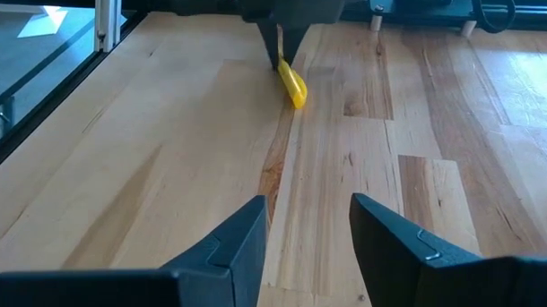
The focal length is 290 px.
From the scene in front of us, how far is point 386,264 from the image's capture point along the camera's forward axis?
0.239ft

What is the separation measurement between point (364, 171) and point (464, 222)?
7.2 cm

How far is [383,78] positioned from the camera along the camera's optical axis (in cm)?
29.0

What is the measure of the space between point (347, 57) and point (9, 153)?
1.069 feet

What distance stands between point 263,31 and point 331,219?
0.182m

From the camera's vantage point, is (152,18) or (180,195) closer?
(180,195)

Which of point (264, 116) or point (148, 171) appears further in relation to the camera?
point (264, 116)

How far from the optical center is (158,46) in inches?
13.50

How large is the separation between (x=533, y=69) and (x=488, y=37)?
0.068 meters

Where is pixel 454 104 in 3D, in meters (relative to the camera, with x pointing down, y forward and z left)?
(-0.045, 0.262, -0.166)

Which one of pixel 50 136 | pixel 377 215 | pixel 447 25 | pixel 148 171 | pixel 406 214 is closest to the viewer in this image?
pixel 377 215

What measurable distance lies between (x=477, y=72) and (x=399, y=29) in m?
0.108

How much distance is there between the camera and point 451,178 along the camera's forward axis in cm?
21.0

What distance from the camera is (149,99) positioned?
28.0cm

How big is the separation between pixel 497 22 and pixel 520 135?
16.9cm

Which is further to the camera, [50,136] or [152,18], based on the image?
[152,18]

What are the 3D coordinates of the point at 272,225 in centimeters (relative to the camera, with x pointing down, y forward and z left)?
(4.8, 19.1, 0.1)

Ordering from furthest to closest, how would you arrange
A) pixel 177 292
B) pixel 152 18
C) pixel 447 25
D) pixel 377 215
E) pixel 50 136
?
pixel 152 18 → pixel 447 25 → pixel 50 136 → pixel 377 215 → pixel 177 292

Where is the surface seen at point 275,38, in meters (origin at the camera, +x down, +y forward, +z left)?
(-0.109, 0.275, -0.002)

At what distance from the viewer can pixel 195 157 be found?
231 mm

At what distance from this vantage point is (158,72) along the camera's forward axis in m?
0.309

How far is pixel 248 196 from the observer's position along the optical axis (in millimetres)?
206

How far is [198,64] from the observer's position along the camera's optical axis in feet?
1.038
